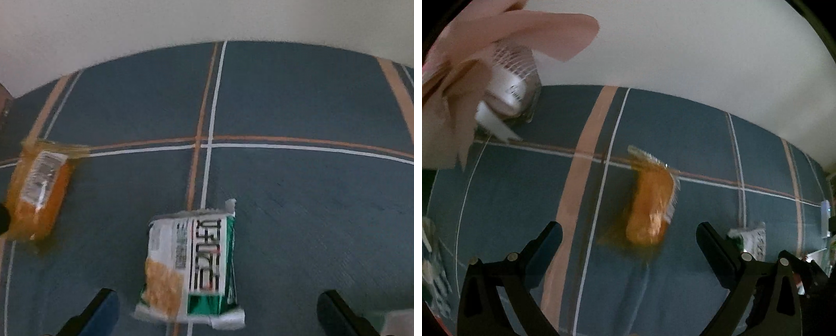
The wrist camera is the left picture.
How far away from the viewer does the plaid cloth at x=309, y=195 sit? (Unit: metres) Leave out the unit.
0.155
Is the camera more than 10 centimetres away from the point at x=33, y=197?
yes
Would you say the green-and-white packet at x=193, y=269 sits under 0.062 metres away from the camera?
no
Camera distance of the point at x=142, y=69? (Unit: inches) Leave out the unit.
10.3
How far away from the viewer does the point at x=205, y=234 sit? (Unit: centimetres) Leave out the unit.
12.8
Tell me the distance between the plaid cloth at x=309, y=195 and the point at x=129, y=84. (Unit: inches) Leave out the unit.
8.6
